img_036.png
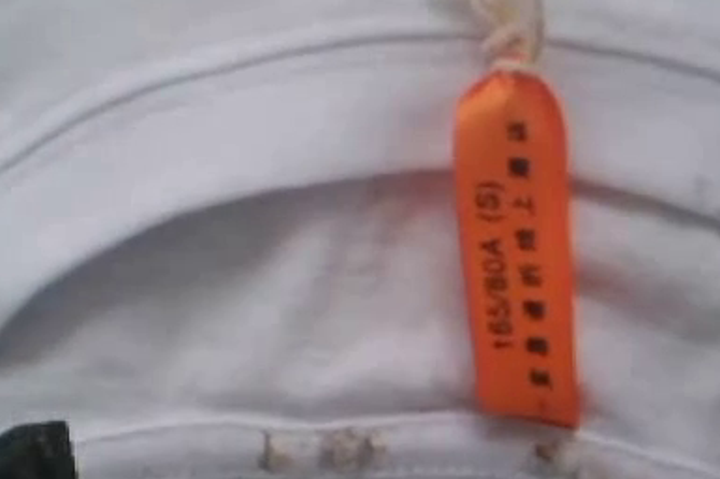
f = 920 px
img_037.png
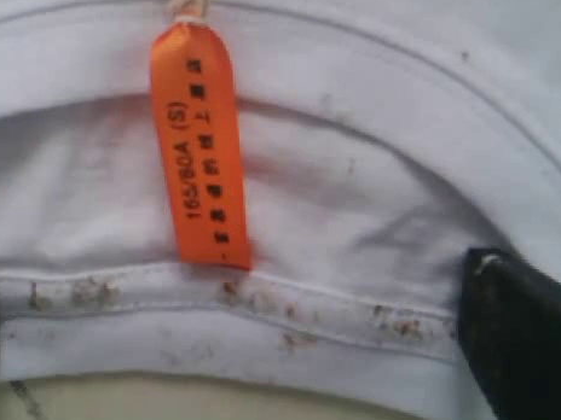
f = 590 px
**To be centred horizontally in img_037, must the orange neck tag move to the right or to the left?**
Right

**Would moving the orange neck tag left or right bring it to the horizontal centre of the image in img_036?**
Left

